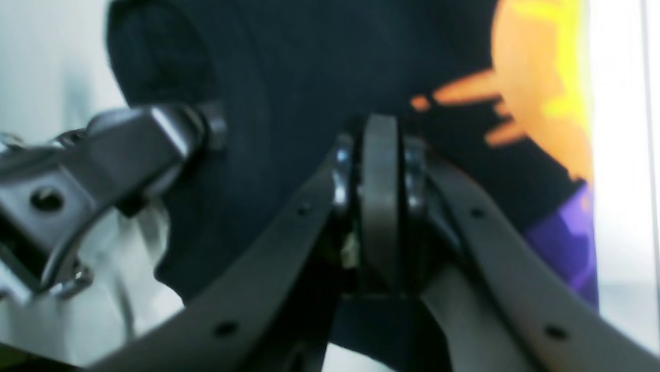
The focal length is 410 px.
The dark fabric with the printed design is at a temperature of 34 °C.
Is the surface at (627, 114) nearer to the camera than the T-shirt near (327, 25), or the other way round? surface at (627, 114)
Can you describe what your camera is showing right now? A dark piece of fabric with an orange and yellow sun-like print and a patch of purple lies on a pale surface. Dark mechanical parts, blurred in places, reach across the view in front of it. Another jointed metal part comes in from the left.
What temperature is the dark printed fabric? 34 °C
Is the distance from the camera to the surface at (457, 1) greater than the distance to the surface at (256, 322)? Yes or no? yes
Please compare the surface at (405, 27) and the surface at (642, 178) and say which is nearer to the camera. surface at (642, 178)
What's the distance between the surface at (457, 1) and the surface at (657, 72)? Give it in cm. 8.1
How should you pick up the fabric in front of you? Pinch a fold and lift gently.
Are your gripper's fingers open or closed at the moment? I can't tell for sure, because the gripper parts near the camera are blurred and their tips aren't clear.
